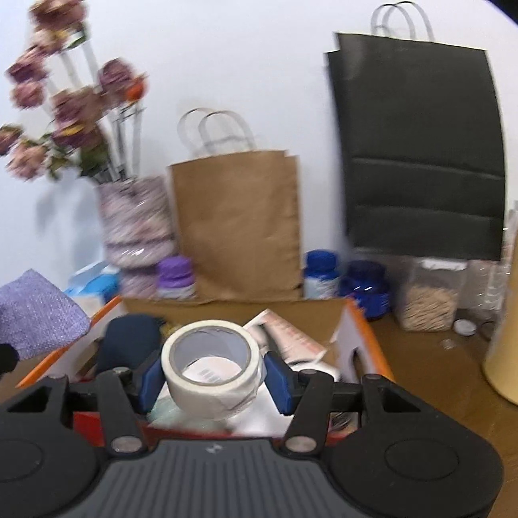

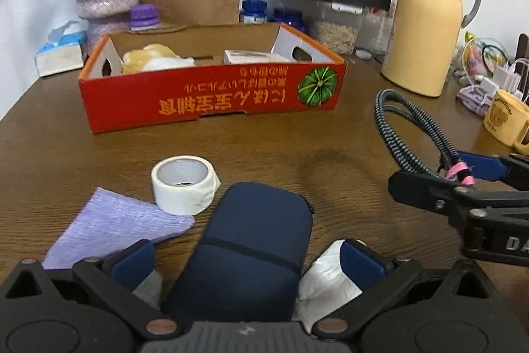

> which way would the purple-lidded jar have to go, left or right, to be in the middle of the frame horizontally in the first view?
Right.
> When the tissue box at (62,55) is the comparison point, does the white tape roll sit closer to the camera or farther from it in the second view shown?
Closer.
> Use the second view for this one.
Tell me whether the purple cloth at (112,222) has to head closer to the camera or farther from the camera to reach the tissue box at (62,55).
Farther.
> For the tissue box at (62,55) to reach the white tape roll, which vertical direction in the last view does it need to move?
Down.
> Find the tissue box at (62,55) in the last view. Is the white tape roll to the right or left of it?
Right.
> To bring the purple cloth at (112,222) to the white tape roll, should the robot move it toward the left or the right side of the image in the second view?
Right.
